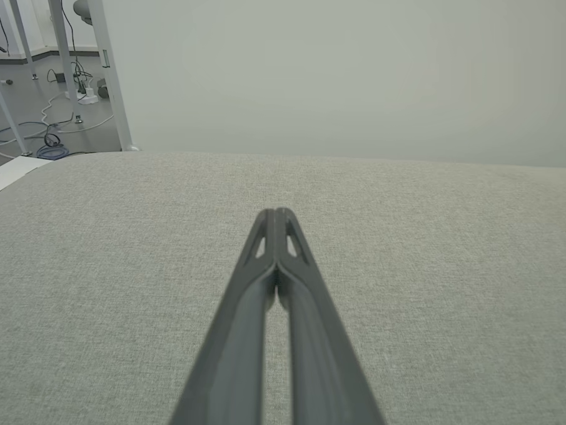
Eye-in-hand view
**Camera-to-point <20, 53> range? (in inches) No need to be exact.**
84

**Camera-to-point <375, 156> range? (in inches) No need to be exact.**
28

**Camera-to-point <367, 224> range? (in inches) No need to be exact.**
13

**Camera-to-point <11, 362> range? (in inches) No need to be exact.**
7

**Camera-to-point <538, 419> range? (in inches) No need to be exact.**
8

